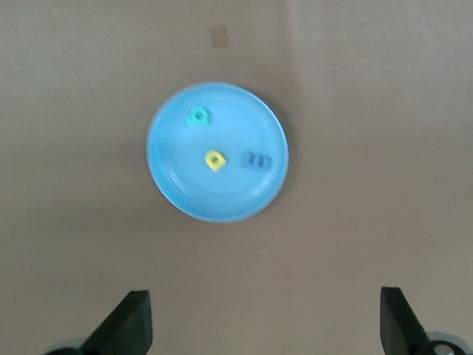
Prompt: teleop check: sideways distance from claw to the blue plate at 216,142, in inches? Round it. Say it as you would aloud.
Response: Four inches to the left.

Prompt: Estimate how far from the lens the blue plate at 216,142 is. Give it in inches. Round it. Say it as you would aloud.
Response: Twenty-two inches.

